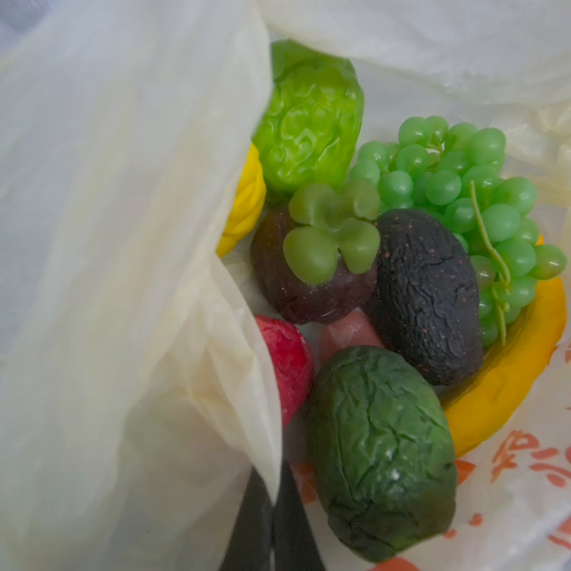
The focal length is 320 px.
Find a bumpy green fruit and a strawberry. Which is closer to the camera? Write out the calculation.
Bumpy green fruit: at (379, 455), depth: about 9.7 cm
Strawberry: at (286, 365), depth: about 11.8 cm
Depths: 9.7 < 11.8
Closer to the camera: bumpy green fruit
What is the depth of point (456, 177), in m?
0.161
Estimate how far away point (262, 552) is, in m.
0.059
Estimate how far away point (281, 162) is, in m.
0.127
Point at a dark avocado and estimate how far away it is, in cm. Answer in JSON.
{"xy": [424, 296], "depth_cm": 13.5}
